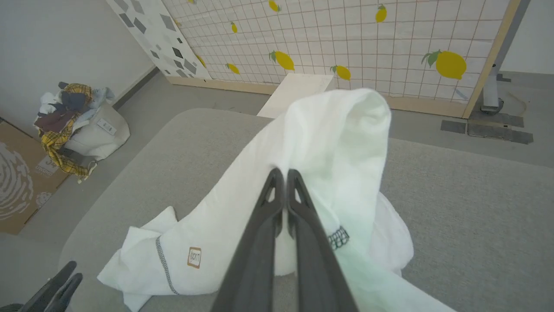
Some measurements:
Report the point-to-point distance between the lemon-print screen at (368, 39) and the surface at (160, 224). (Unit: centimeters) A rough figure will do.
77 centimetres.

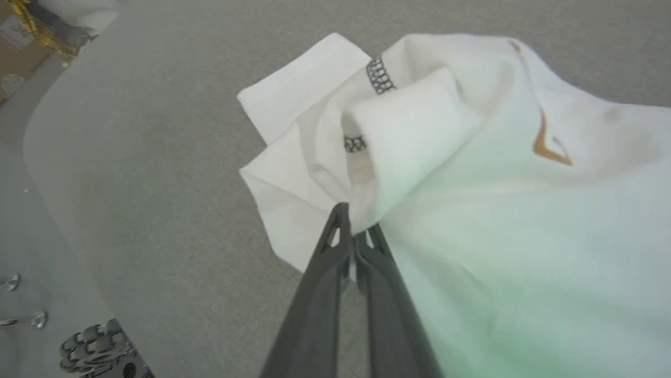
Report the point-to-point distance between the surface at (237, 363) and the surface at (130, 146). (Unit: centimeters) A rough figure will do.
19 centimetres.

